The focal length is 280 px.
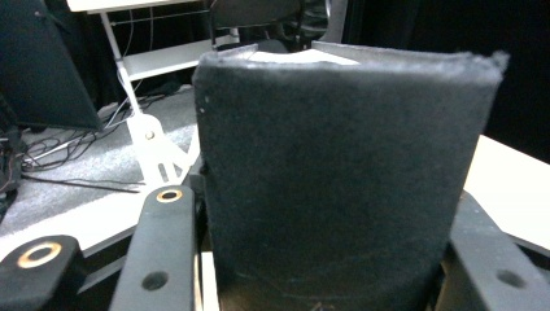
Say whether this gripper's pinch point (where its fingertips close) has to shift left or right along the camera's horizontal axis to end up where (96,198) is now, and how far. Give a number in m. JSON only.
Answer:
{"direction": "left", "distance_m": 0.803}

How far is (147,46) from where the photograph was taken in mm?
1830

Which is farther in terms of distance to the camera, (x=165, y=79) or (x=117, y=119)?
(x=165, y=79)

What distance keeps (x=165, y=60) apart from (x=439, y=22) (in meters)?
1.505

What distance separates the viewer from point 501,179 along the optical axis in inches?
16.18

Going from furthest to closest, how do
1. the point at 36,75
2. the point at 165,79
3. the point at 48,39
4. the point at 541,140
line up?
the point at 165,79 > the point at 36,75 > the point at 48,39 > the point at 541,140

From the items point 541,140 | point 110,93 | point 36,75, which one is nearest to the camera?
point 541,140

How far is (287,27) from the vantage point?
1.869 m

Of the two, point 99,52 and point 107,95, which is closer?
point 99,52

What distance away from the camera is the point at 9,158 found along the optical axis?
51.94 inches

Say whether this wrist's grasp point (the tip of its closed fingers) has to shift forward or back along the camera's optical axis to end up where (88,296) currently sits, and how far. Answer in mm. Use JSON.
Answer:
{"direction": "back", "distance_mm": 49}

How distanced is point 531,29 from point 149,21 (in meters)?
1.882

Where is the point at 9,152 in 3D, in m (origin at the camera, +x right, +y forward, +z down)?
(-1.283, 1.352, -0.017)

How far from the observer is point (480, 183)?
1.330ft

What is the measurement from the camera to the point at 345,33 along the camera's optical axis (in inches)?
53.92

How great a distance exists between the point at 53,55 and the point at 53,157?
549mm

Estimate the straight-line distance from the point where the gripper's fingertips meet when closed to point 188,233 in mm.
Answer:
57

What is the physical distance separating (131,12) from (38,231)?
128.3 cm

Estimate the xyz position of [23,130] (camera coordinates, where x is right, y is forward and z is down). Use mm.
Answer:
(-1511, 1682, -154)

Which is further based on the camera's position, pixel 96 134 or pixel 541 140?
pixel 96 134

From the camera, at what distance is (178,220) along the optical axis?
0.070 m

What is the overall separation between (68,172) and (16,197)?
21.5 centimetres

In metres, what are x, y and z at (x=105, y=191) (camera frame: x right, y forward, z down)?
(-0.775, 1.282, 0.162)

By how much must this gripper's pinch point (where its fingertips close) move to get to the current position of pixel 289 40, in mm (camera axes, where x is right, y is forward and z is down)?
(87, 1707, -747)

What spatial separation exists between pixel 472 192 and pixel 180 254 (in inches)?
17.60

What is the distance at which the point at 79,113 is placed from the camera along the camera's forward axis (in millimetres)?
1464

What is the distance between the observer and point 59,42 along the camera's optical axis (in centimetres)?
122.5
